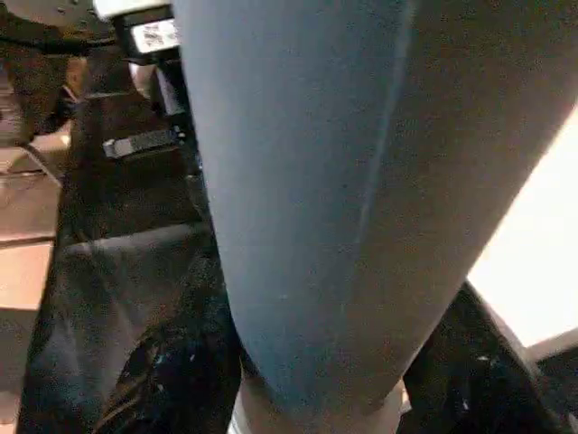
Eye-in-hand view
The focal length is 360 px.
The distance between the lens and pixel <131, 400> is 5.8 centimetres.
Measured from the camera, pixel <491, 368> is 6.4 centimetres away.
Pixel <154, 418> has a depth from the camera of 5.8 centimetres.
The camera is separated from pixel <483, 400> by 6.5 centimetres.
